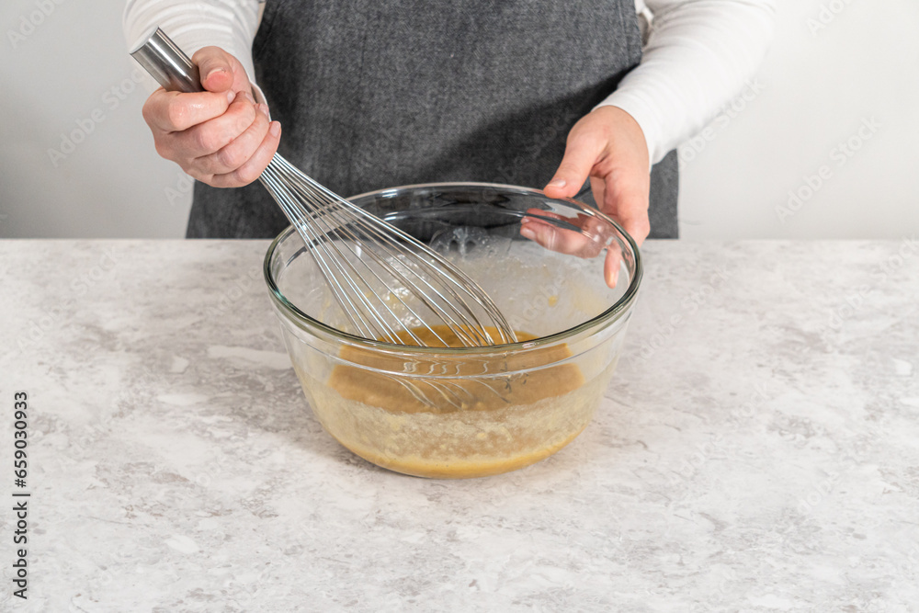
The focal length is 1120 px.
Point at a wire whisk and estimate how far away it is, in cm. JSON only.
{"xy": [360, 248], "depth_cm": 83.1}
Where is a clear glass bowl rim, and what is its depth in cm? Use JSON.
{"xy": [488, 349], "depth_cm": 66.1}
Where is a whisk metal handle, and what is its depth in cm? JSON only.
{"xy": [167, 63], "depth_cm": 66.9}
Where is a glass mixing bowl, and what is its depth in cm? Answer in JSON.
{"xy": [468, 381], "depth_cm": 69.2}
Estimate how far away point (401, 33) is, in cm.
97.2
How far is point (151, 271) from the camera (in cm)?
99.5
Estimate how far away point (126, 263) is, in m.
1.01
